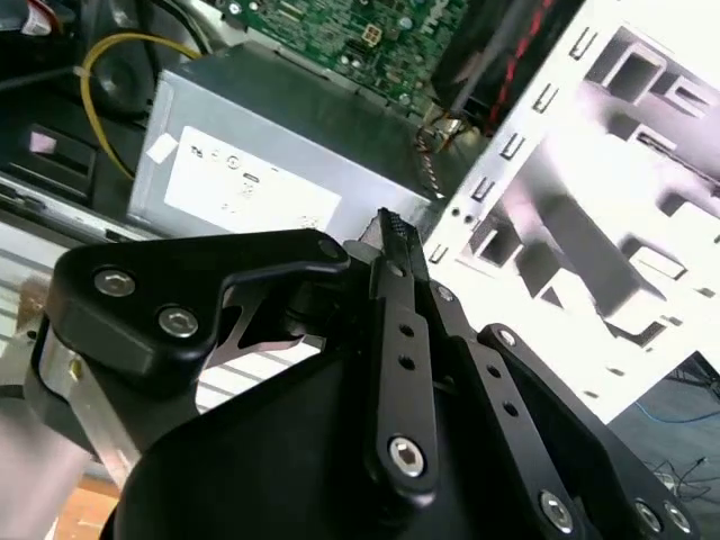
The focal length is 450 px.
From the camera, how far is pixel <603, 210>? 37.6cm
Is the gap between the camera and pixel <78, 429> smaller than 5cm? no
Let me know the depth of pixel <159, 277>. 8.2cm
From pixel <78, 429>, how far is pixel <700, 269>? 48.5cm
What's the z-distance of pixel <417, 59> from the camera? 30.5cm
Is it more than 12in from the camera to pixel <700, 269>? yes
